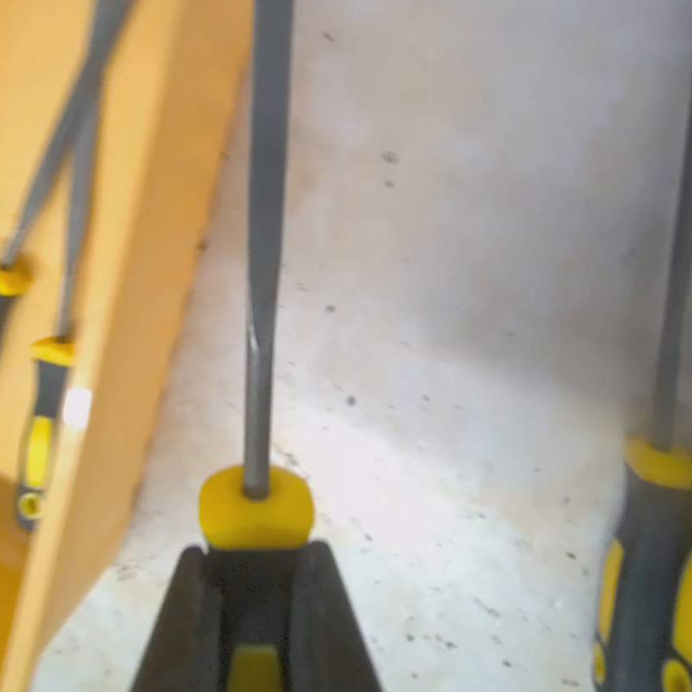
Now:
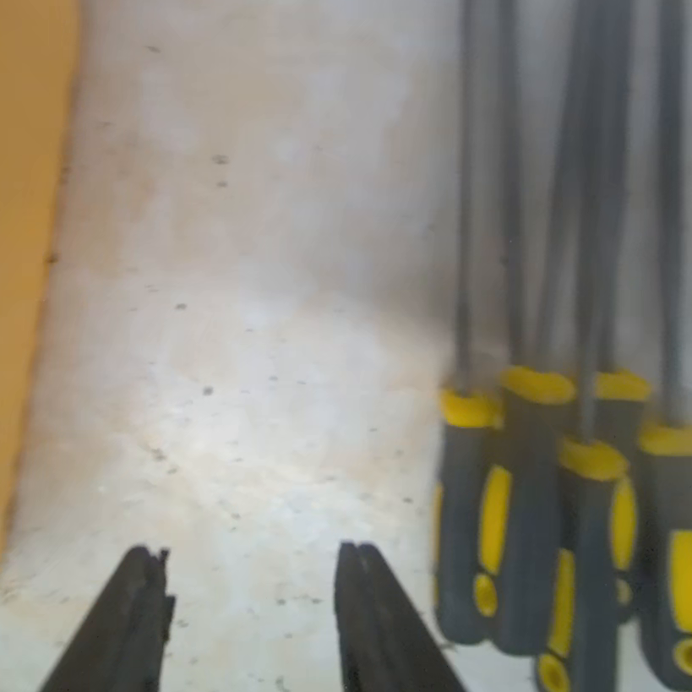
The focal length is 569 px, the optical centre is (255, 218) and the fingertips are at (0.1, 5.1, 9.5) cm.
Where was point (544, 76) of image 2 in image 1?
out of view
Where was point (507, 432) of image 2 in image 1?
out of view
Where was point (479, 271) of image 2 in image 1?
out of view
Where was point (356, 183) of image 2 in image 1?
[546, 196]
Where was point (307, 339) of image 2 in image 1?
[469, 360]
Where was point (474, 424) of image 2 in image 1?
[676, 485]
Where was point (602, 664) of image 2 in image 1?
out of view
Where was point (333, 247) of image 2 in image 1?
[510, 264]
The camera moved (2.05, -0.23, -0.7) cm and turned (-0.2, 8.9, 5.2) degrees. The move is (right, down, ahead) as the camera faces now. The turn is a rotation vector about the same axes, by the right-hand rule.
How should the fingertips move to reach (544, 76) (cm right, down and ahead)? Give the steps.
Same point in image 1: out of view, so can't triangulate
Depth by eye ≈ 14.3 cm
Right of the camera ≈ 7.3 cm
Down from the camera ≈ -3.3 cm
Offset = (right, down, depth) - fingertips = (7.3, -3.3, 14.3) - (0.1, 5.1, 9.5) = (7.2, -8.4, 4.8) cm
Is that point where the fingertips would close? no
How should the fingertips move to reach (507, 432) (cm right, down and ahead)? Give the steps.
Same point in image 1: out of view, so can't triangulate
Depth by eye ≈ 13.7 cm
Right of the camera ≈ 6.1 cm
Down from the camera ≈ 4.8 cm
Offset = (right, down, depth) - fingertips = (6.1, 4.8, 13.7) - (0.1, 5.1, 9.5) = (6.0, -0.3, 4.2) cm
Is that point where the fingertips would close? no
